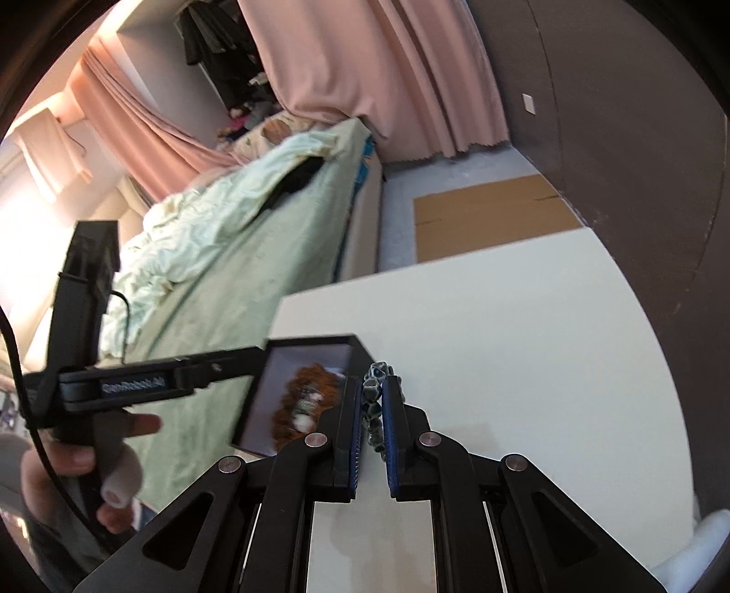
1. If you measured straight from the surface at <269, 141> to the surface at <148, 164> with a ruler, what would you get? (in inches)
43.1 inches.
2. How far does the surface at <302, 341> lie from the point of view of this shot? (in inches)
10.5 inches.
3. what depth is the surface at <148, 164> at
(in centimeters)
145.7 centimeters.
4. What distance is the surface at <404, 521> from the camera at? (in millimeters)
174 millimeters.
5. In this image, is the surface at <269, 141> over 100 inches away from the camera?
Nope.
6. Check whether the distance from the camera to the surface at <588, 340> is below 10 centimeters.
Nope.
